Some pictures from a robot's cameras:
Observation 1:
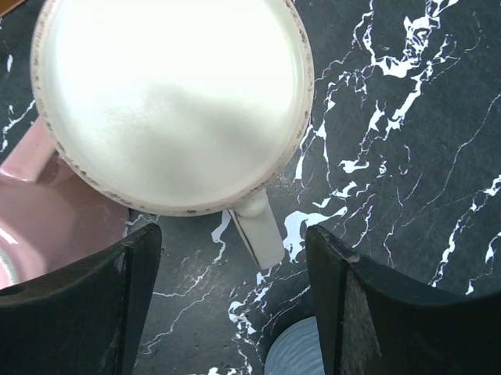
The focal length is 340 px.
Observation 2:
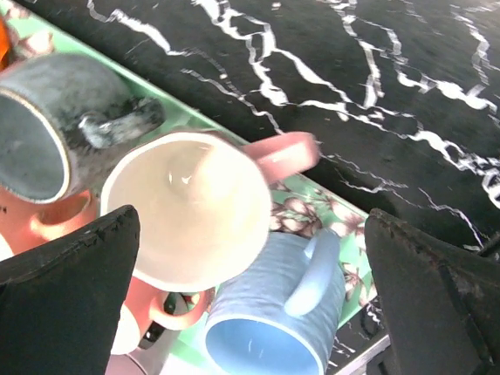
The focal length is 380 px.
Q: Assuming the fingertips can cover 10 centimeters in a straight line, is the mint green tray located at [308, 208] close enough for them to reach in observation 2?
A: no
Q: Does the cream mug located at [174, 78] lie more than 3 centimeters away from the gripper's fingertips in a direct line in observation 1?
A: yes
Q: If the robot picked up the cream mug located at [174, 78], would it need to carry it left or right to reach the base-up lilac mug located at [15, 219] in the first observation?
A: left
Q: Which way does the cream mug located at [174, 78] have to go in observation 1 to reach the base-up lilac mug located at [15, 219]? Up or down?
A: down
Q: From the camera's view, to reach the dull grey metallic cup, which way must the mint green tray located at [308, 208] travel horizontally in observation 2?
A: left
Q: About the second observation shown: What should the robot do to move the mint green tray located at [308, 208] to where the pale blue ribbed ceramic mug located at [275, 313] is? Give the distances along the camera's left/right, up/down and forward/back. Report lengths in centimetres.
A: 2.8 centimeters to the left, then 6.3 centimeters down, then 4.9 centimeters back
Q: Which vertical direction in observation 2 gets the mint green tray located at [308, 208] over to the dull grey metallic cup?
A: up
